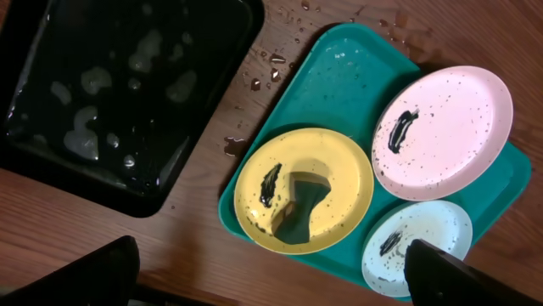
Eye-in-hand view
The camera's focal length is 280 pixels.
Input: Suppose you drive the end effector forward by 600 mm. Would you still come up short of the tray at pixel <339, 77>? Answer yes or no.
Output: no
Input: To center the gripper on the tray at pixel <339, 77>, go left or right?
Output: right
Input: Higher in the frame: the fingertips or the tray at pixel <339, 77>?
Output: the tray at pixel <339, 77>
